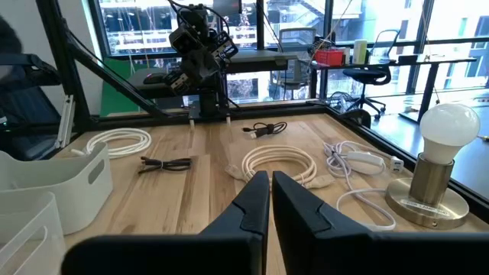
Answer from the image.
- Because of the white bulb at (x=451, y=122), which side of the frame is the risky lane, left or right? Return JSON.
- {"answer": "right"}
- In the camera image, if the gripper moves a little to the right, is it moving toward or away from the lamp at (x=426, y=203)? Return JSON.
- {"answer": "toward"}
